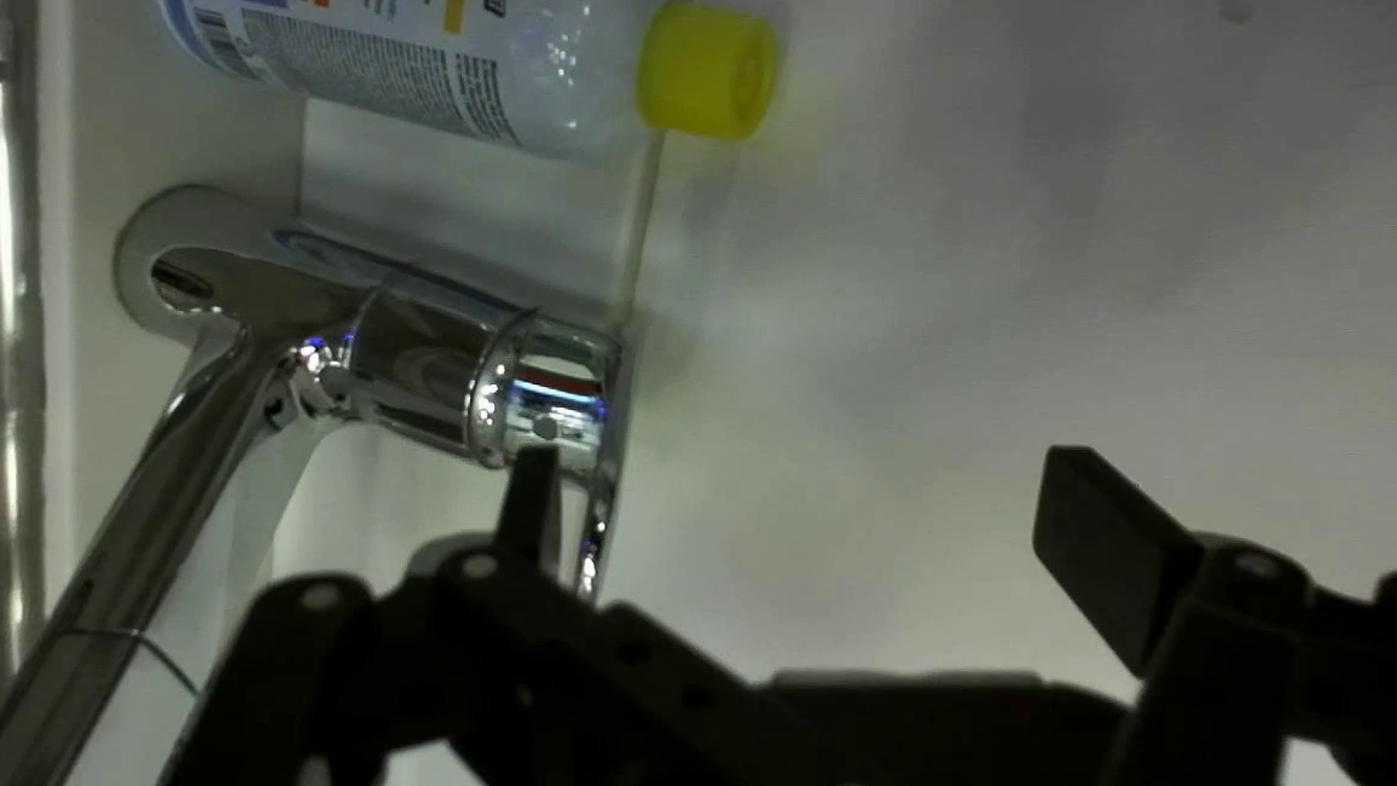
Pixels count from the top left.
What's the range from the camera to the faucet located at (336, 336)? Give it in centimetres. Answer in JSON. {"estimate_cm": 27.0}
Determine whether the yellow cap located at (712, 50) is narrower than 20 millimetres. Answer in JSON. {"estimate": false}
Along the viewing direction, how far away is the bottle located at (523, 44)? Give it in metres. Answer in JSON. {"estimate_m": 0.234}
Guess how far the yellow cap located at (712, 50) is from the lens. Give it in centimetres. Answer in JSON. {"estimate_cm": 23.2}
